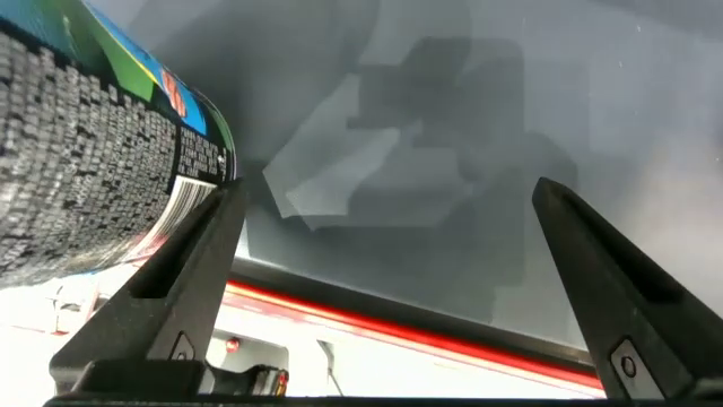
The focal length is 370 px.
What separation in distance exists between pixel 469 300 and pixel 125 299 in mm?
116

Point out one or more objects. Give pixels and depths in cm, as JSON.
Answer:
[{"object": "can", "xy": [92, 170], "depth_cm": 6.6}]

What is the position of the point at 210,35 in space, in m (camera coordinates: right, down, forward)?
(-0.059, -0.067, 0.147)

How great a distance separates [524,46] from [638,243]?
3.71 inches

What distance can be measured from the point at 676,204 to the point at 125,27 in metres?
0.239

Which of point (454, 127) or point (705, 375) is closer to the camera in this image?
point (705, 375)

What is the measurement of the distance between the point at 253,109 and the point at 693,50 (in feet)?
0.621

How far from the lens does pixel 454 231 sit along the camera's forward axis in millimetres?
148

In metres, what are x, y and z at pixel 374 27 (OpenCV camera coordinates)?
(0.006, -0.072, 0.151)

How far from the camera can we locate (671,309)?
0.075m

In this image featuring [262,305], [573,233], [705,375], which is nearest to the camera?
[705,375]

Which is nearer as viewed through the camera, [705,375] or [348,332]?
[705,375]

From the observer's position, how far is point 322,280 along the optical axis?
14.3 cm

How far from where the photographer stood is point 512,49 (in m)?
0.156

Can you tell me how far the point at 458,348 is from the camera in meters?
0.144

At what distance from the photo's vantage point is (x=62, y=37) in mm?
57

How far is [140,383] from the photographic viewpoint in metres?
0.061

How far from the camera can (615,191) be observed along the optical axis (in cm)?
15.5
